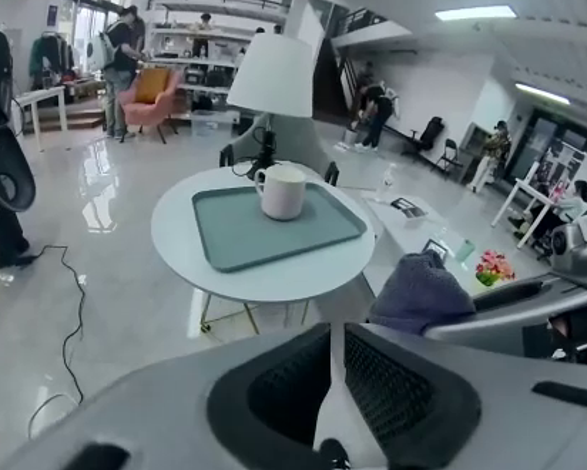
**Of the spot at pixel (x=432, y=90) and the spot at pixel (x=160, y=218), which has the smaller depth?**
spot at pixel (x=160, y=218)

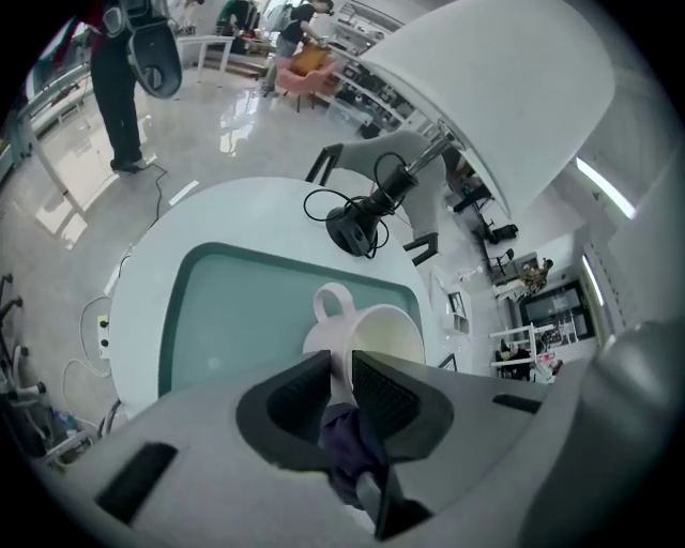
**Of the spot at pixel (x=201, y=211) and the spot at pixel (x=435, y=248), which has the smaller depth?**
spot at pixel (x=201, y=211)

